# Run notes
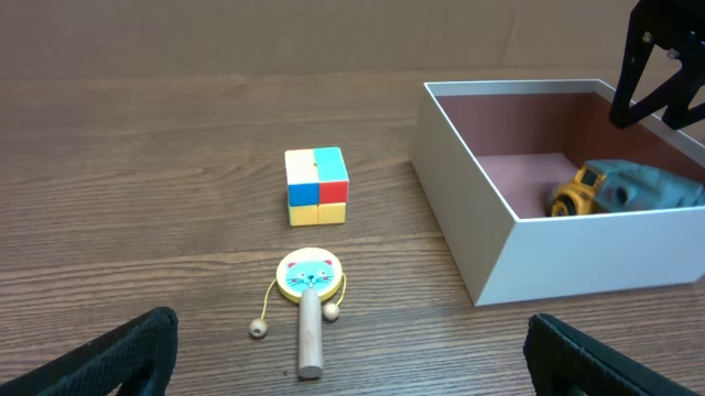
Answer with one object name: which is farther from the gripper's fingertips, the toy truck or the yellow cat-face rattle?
The toy truck
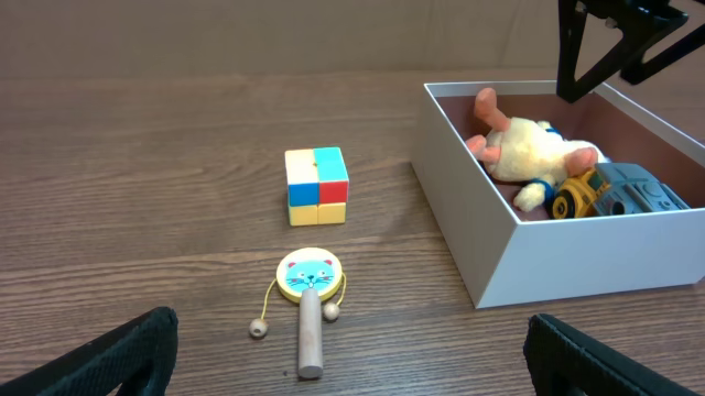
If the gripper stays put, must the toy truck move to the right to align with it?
No
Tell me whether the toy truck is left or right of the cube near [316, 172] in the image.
Right
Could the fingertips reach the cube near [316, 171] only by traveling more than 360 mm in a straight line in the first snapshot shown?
No
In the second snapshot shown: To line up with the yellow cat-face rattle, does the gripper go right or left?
Left
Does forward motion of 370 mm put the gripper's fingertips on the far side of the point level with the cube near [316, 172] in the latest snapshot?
Yes
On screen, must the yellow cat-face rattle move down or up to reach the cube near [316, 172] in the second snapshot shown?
Up
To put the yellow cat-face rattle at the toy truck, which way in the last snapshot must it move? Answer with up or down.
Up
